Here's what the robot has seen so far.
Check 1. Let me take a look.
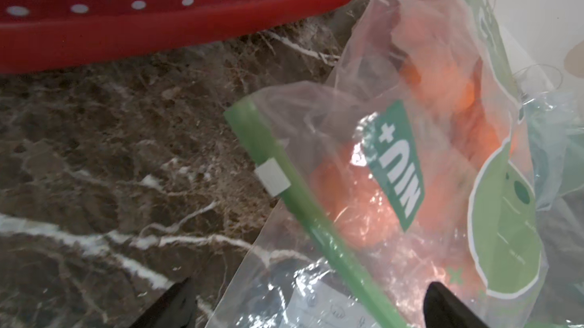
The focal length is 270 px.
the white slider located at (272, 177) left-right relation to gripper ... Left
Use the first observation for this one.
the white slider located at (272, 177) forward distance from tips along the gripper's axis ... 31 mm
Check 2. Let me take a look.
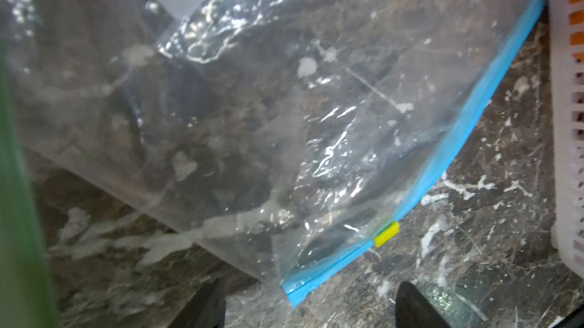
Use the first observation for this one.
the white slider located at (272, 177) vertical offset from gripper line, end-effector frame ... Up by 27 mm
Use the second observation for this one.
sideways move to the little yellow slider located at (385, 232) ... Right by 38 mm
